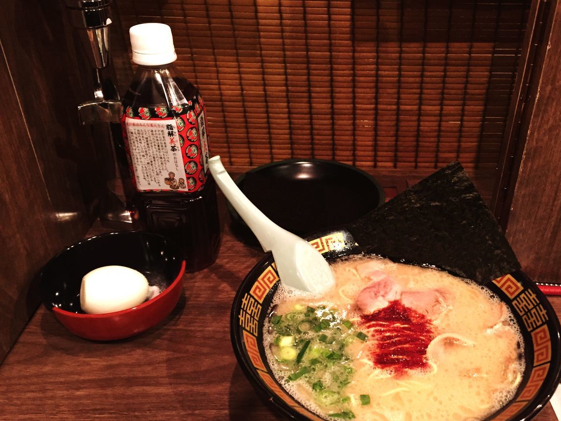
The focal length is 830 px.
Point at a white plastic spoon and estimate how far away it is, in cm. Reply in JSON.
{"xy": [277, 239], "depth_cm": 63.9}
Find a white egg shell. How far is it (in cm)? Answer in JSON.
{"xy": [112, 289], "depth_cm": 62.6}
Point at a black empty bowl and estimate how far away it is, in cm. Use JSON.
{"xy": [308, 194], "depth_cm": 75.7}
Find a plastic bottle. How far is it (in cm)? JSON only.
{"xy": [170, 149], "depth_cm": 63.5}
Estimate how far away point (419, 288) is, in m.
0.644
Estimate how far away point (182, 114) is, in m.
0.628
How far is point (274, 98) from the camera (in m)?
0.810
